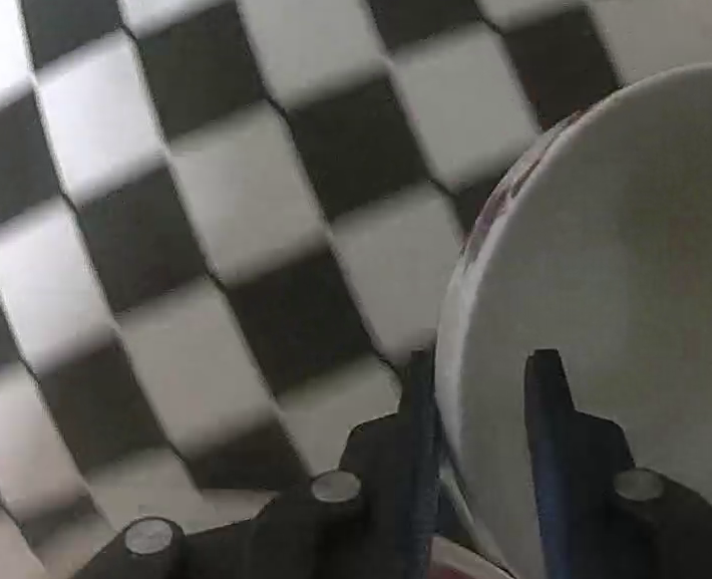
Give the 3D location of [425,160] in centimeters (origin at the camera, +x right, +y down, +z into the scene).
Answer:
(2.9, -5.4, 25.4)

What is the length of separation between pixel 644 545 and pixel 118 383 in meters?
0.228

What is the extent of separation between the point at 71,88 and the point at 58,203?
0.049 meters

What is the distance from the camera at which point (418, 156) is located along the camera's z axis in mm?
254

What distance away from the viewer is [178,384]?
25.2 centimetres

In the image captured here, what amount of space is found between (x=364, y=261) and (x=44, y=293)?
0.141 metres

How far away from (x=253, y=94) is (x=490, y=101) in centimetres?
10.3

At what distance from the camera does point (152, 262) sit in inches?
9.75

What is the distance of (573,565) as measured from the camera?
6.7 cm

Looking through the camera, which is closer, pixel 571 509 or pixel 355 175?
pixel 571 509

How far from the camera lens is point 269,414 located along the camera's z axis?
25.6cm

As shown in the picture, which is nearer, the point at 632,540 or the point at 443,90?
the point at 632,540

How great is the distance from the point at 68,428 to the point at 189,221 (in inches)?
4.26

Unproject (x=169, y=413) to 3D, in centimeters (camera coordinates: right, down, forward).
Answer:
(-8.0, 5.4, 25.2)

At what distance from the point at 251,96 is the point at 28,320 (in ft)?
0.452

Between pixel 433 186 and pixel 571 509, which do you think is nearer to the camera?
pixel 571 509

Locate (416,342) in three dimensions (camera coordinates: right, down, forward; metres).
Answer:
(0.025, 0.023, 0.260)

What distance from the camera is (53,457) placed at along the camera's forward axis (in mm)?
248

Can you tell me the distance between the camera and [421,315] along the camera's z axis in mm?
260

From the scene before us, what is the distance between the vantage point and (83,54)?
0.774 feet

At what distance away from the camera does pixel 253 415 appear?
0.256 metres
